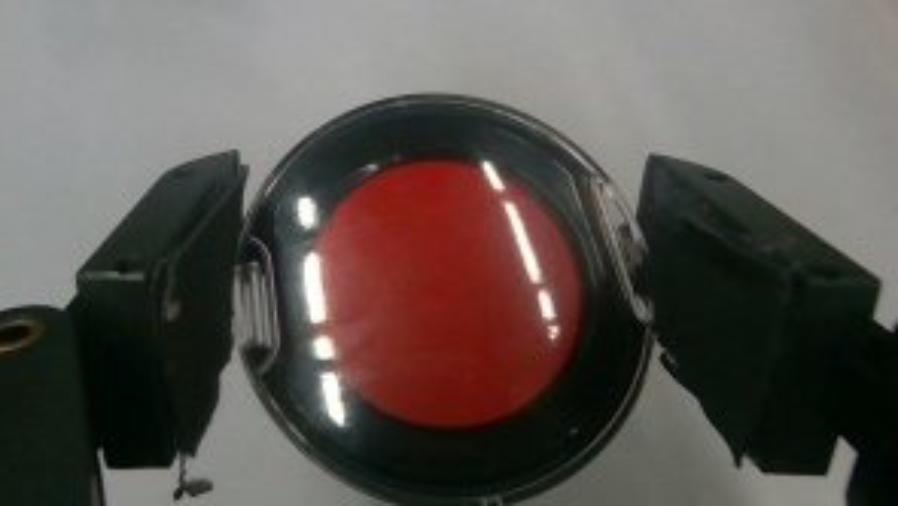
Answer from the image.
teleop here, will the red disc fit between the pads at 7.9 cm open?
A: No
B: Yes

B

Along the viewing direction, how far away is the red disc?
A: 2 cm
B: 8 cm
C: 4 cm

B

